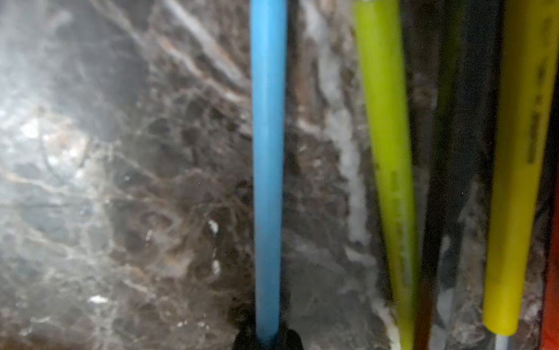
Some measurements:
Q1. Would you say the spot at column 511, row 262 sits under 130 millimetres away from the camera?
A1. yes

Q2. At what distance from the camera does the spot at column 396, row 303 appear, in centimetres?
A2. 9.8 centimetres

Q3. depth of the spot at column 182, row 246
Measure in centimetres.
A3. 7.7 centimetres

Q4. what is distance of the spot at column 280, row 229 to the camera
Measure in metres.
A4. 0.081 metres

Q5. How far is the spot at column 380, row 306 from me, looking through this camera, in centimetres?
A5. 10.4 centimetres

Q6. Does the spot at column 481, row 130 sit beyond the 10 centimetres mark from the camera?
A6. no

